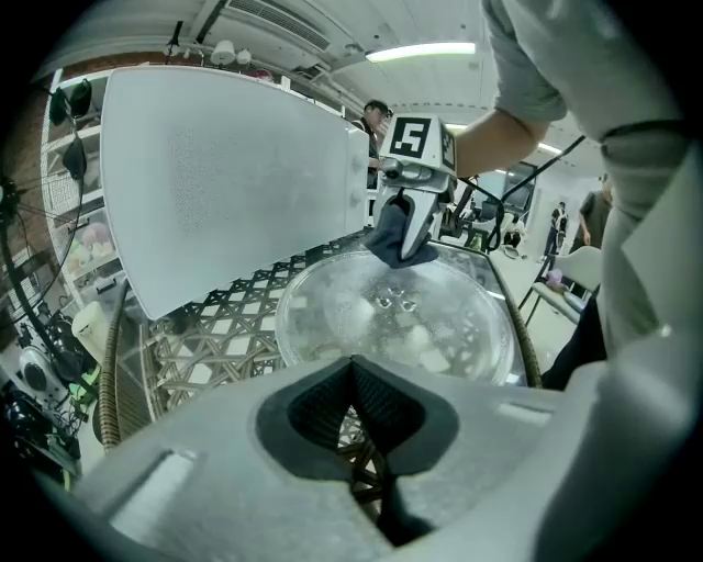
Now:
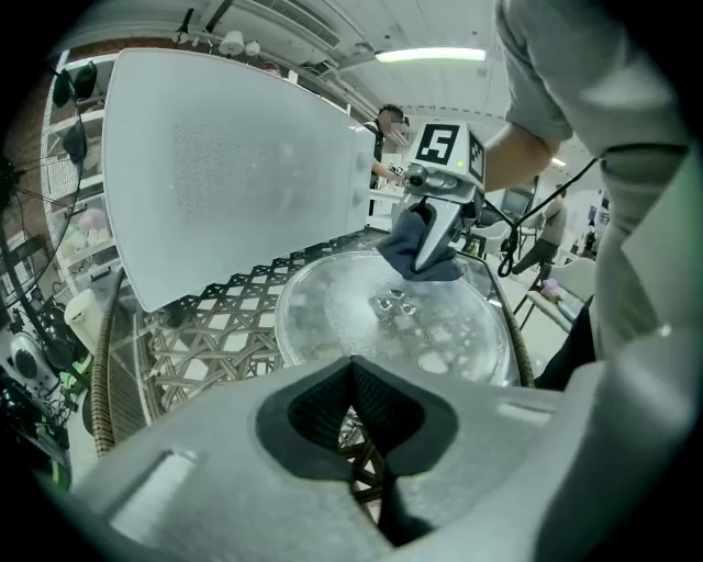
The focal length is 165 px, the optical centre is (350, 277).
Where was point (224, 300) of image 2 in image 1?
[227, 305]
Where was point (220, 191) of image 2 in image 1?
[217, 200]
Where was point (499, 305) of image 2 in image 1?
[502, 298]
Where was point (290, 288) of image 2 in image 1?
[290, 291]
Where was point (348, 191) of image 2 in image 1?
[345, 192]
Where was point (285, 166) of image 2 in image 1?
[279, 171]
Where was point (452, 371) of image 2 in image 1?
[454, 368]
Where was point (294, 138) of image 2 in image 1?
[287, 144]
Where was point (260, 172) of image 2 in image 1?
[256, 179]
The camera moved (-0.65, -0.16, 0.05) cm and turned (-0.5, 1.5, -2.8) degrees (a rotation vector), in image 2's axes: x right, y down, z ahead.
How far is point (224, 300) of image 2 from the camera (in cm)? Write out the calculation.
Same point in image 1: (227, 305)
Lens distortion: too large to triangulate
Depth ~ 18.1 cm
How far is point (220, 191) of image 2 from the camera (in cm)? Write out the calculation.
Same point in image 1: (217, 200)
Lens distortion: too large to triangulate
Depth ~ 13.5 cm
